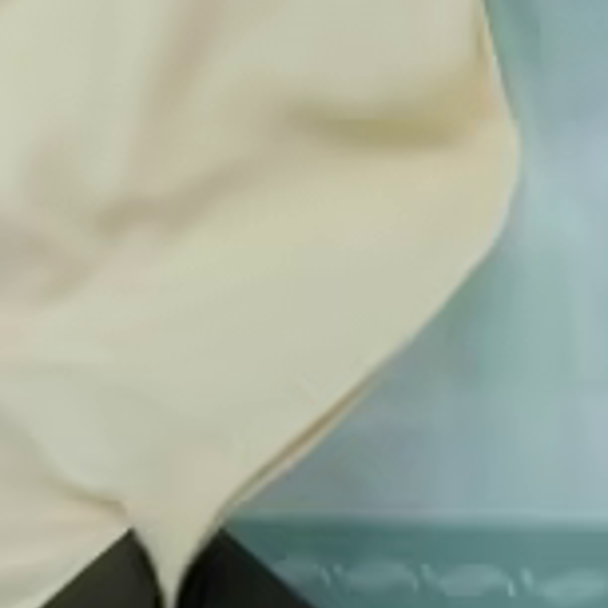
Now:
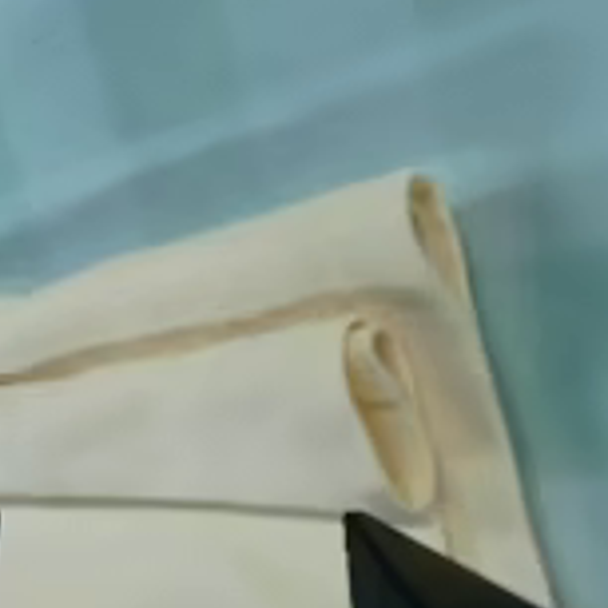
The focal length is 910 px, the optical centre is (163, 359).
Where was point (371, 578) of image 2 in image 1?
on the gripper
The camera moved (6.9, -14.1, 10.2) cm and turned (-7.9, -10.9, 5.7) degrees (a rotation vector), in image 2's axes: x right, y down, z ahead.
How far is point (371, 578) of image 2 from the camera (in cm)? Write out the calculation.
Match in image 1: it moves with the camera, so can't triangulate
Estimated depth ~ 17.6 cm
